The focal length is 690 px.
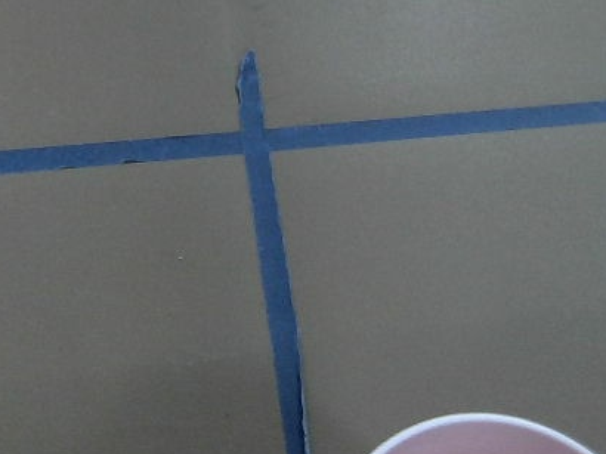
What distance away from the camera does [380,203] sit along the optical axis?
264 millimetres

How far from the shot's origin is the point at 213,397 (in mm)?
229

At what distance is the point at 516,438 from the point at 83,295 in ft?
0.479

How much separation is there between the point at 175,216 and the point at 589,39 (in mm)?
198

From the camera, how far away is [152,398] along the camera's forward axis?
22.7cm

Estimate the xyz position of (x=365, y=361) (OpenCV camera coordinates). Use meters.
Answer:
(0.022, 0.046, 0.239)

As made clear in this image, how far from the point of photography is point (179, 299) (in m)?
0.240

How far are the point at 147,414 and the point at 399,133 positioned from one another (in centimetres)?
14.3

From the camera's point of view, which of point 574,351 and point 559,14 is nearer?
point 574,351

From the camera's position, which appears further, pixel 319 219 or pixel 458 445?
pixel 319 219

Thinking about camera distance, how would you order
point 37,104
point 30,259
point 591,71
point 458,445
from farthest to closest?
point 591,71
point 37,104
point 30,259
point 458,445

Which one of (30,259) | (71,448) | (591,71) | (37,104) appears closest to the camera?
(71,448)

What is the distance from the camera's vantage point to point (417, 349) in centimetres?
24.3

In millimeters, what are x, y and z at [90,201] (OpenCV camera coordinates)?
(-78, -9, 250)

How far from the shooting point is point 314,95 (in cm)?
27.9

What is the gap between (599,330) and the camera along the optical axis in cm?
25.4

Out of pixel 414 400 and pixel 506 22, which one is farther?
pixel 506 22

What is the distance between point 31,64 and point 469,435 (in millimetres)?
212

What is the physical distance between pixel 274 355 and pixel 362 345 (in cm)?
3.1

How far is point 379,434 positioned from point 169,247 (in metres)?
0.097

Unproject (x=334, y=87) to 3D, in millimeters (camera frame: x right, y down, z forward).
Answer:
(13, -57, 282)

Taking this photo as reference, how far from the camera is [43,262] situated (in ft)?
0.785

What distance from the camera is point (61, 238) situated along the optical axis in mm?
243
